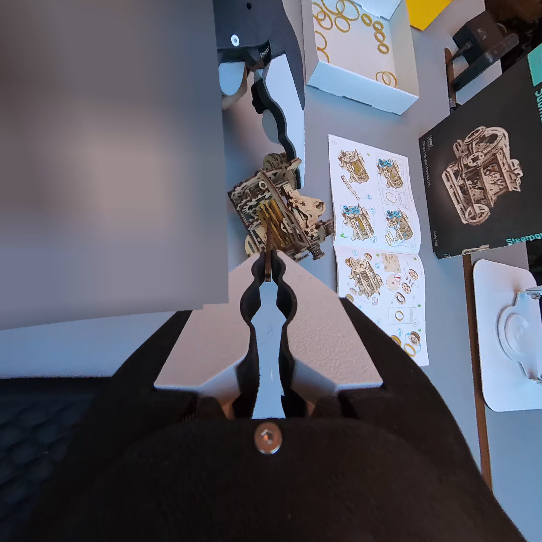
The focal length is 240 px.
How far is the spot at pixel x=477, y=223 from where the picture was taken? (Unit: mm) 294 mm.
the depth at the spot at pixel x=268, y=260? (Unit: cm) 13 cm.
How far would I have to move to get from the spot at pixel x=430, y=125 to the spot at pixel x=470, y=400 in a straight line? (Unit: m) 0.43 m.
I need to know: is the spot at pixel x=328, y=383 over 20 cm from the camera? No.
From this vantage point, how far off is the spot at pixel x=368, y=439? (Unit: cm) 5 cm.
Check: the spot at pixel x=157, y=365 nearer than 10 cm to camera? Yes.
